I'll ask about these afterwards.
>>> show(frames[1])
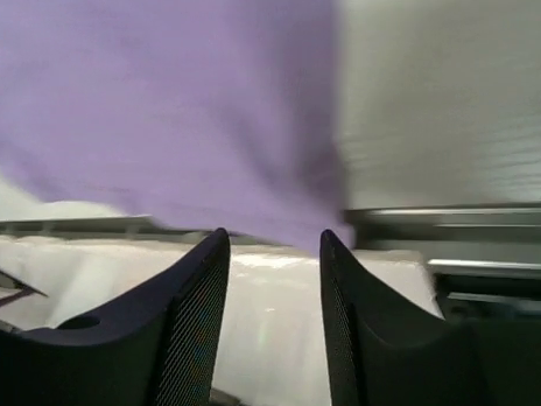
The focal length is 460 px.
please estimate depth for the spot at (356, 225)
0.202 metres
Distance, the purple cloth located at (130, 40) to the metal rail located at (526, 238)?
0.162 metres
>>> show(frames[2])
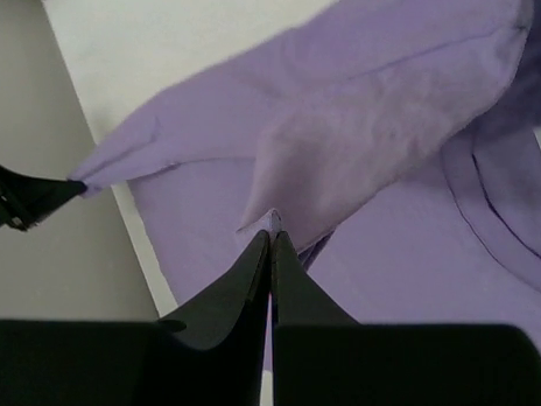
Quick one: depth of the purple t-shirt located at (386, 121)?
0.272 metres
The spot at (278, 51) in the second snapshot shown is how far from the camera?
0.363 metres
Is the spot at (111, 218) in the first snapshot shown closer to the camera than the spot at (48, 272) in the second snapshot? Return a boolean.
true
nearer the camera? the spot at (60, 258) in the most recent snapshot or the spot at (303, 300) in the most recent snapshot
the spot at (303, 300) in the most recent snapshot
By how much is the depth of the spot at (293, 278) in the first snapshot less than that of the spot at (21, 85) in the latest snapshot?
0.539 metres
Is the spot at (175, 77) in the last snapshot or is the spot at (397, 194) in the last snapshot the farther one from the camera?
the spot at (175, 77) in the last snapshot
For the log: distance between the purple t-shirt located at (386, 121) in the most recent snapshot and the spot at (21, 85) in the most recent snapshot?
0.739 metres
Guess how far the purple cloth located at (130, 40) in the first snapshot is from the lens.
0.153 metres
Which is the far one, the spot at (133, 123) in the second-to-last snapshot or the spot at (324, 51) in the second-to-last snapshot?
the spot at (133, 123) in the second-to-last snapshot
